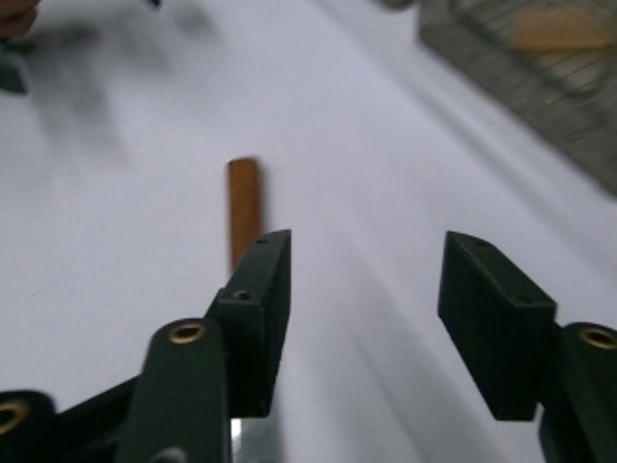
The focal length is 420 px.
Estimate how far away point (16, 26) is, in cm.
25.6
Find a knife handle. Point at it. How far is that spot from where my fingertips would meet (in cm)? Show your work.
Where the fingertips would meet: pixel (358, 256), depth ≈ 11.2 cm
Knife handle: pixel (243, 197), depth ≈ 18.9 cm
Ahead = object depth - fingertip depth = 18.9 - 11.2 = 7.7 cm
Right of the fingertips ≈ -4.5 cm
Down from the fingertips ≈ -2.2 cm
Straight-line distance = √(ahead² + right² + down²) = √(7.7² + (-4.5)² + (-2.2)²) = 9.2 cm
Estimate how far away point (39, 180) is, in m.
0.228
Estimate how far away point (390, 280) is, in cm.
16.9
